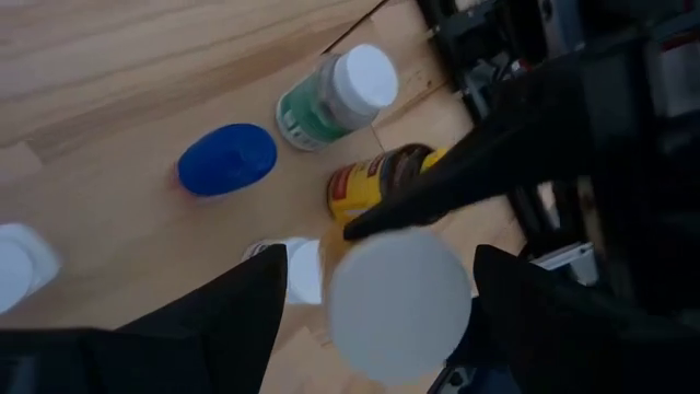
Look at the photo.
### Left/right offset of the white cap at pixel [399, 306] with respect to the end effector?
0.004 metres to the right

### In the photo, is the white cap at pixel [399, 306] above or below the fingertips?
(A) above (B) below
(B) below

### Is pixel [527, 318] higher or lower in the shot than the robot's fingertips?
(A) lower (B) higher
(A) lower

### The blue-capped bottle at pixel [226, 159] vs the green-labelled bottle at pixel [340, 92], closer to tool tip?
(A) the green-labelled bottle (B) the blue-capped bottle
(B) the blue-capped bottle

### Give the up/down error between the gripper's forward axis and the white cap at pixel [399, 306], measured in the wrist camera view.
0.009 metres down

